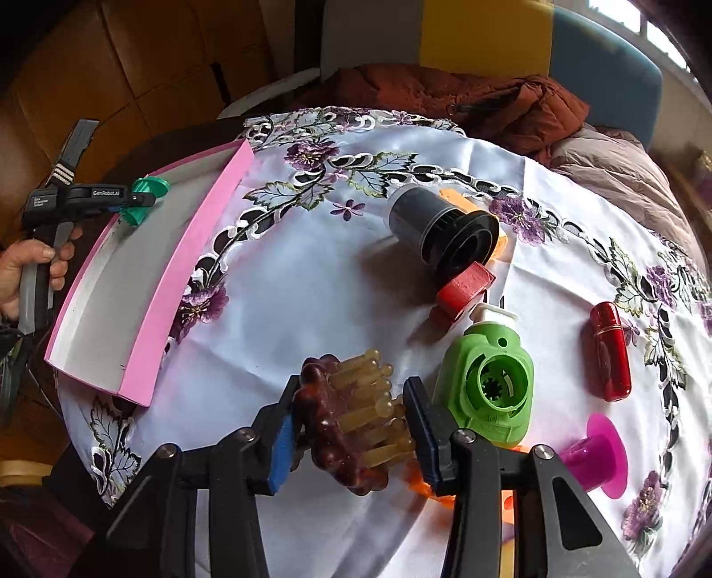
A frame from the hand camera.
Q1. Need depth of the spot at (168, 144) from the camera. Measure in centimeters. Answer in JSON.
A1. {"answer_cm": 44.9}

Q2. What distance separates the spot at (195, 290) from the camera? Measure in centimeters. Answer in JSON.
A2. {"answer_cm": 19.6}

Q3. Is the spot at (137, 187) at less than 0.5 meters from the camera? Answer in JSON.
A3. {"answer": true}

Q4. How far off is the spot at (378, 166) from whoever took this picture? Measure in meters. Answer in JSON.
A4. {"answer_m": 0.246}

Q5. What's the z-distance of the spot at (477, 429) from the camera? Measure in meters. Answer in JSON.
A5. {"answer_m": 0.100}

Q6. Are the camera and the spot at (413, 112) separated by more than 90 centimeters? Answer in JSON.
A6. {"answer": false}

